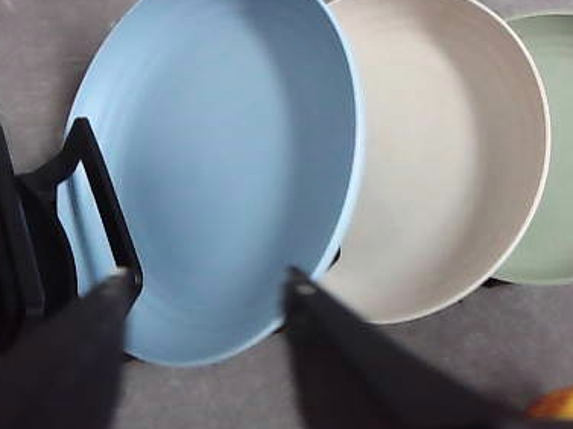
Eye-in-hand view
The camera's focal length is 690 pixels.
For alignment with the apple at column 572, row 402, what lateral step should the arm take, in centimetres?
21.6 cm right, more or less.
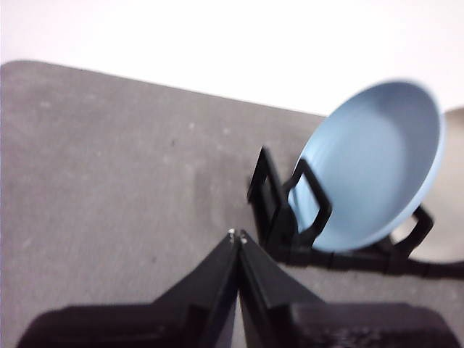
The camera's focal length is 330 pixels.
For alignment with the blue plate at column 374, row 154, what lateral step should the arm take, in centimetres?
15.8 cm right, more or less.
